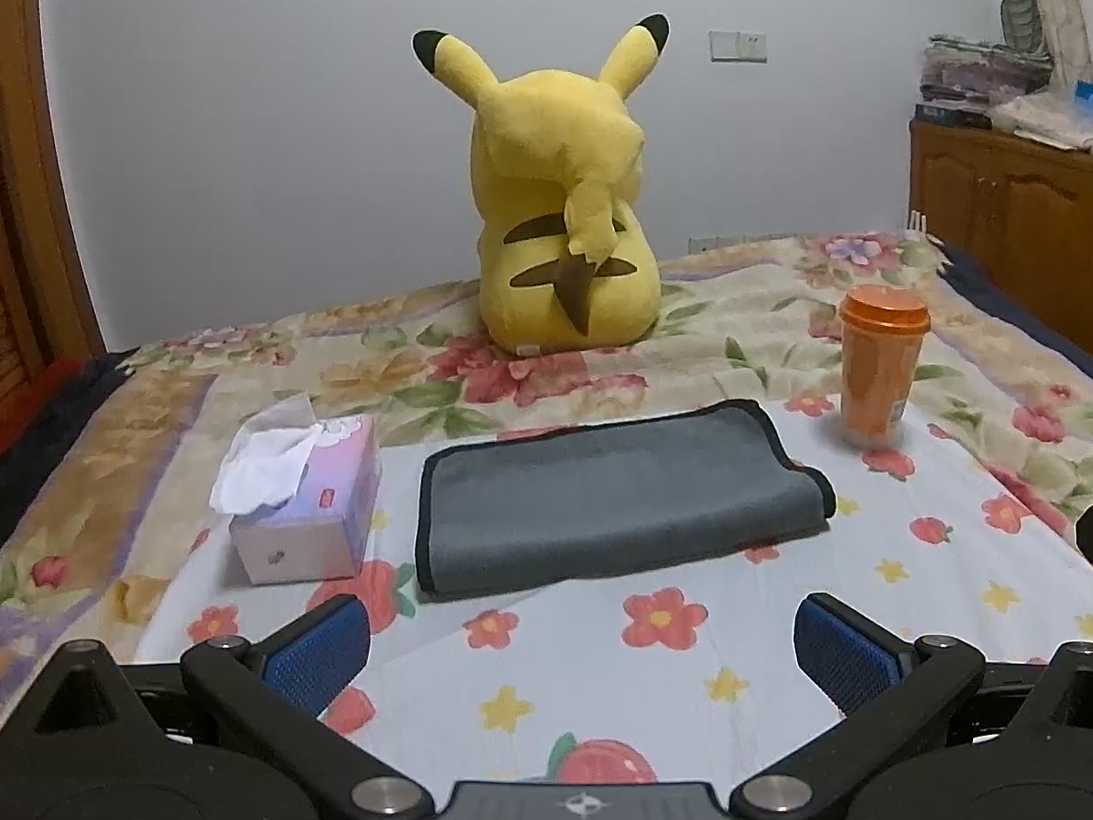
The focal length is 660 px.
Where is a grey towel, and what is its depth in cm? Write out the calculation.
Pixel: (617, 504)
Edges: (417, 531), (805, 466)
Size in pixels = √((805 − 417)² + (531 − 466)²) = 393 px
Real size ≈ 31.0 cm
Depth = focal length × real size ÷ size in pixels = 660 × 31.0 ÷ 393 = 52.1 cm
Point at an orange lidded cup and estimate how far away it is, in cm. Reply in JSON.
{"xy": [879, 366], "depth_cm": 52.9}
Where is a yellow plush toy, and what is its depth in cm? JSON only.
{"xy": [563, 206], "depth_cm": 77.4}
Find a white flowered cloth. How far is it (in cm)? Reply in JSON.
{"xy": [670, 686], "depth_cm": 36.5}
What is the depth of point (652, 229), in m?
1.852
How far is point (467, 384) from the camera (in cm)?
77.1
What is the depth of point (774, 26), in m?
1.576
